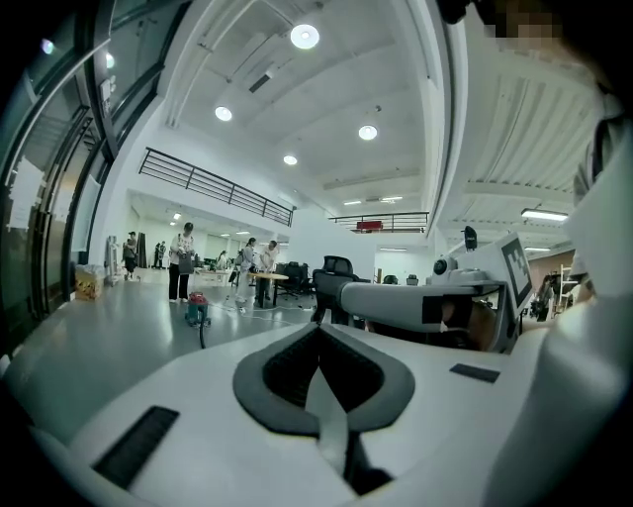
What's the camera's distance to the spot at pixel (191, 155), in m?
3.485 m.
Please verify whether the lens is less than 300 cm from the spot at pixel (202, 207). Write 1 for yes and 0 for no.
0
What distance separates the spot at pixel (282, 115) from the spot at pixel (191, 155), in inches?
128.6 in.
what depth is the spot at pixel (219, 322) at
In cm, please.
204.6 cm.
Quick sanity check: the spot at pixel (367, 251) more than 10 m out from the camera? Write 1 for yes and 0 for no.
0
